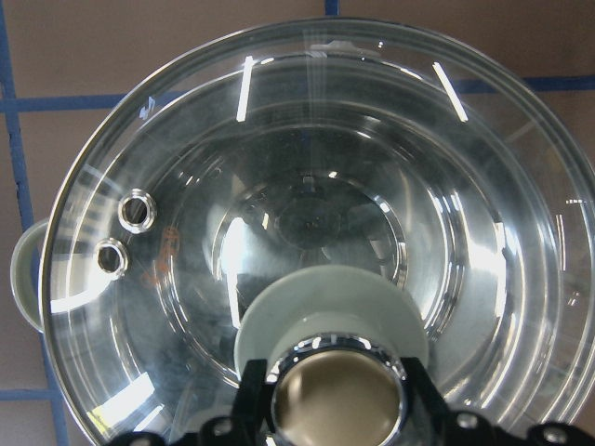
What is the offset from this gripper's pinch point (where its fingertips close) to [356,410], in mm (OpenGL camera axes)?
(6, 1, 25)

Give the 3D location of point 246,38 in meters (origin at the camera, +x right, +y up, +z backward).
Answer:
(-0.024, 0.076, -0.180)

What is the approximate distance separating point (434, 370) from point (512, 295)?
59 millimetres

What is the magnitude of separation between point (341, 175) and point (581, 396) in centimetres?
16.8

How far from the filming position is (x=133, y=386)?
217mm

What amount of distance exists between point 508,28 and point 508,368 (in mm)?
235

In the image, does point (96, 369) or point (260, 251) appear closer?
point (96, 369)

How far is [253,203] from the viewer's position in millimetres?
268

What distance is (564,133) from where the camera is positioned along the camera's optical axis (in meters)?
0.18

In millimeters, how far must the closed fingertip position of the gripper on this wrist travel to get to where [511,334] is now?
120

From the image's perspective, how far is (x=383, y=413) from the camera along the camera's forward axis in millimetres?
134

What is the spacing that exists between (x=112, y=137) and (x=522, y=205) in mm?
191

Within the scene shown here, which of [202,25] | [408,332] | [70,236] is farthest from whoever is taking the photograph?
[202,25]

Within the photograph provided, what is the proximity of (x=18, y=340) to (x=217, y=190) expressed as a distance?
0.24 metres

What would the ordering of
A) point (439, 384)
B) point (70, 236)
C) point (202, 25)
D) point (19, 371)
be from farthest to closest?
point (19, 371) > point (202, 25) > point (439, 384) > point (70, 236)

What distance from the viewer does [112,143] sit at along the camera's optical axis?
181mm

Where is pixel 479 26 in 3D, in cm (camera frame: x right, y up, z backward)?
(12.6, 13.9, -30.8)

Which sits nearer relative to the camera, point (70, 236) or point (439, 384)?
point (70, 236)

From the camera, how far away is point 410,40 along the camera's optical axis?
0.19 m

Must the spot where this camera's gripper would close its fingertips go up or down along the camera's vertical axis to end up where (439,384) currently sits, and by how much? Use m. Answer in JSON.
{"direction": "down", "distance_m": 0.037}

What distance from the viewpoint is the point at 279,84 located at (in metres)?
0.21

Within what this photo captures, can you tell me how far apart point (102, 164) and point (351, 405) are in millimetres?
139

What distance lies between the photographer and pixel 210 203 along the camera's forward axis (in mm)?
255

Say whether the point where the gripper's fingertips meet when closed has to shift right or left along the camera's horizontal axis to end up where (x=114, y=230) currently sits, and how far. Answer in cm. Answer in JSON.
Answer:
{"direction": "left", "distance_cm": 10.0}

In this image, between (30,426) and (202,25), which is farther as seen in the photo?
(30,426)

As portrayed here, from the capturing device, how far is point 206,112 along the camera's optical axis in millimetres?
203

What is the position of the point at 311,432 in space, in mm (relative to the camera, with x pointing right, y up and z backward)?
(3, -66, -134)
